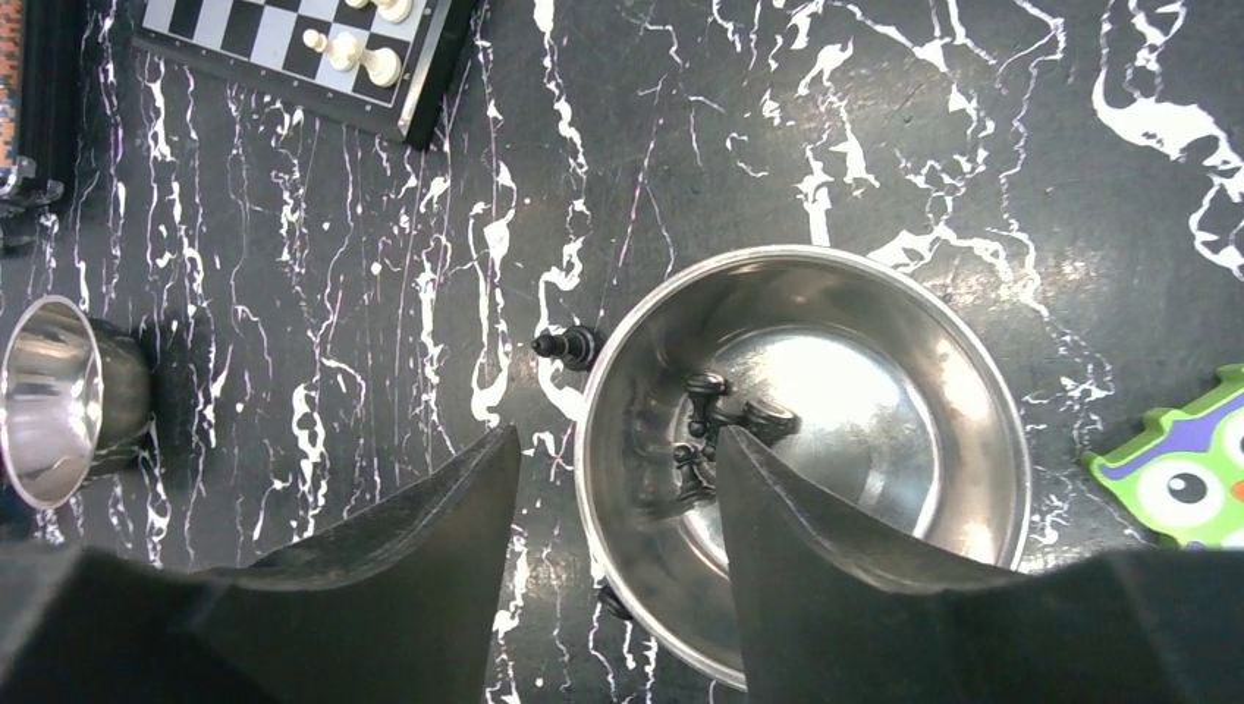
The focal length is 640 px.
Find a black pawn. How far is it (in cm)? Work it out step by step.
Position in the image: (706, 385)
Edge pixels: (706, 373), (706, 433)
Apparent span = 433 − 373 = 60 px
Real span ≈ 2.3 cm
Distance = focal length × real span / apparent span = 640 × 2.3 / 60 = 24.5 cm
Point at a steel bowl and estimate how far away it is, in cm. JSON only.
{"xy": [831, 341], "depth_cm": 22.6}
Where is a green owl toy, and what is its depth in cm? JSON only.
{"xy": [1172, 473], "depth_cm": 16.7}
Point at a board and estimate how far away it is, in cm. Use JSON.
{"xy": [235, 37], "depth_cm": 37.3}
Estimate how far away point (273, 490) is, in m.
0.363
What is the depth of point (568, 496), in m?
0.273
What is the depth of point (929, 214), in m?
0.214
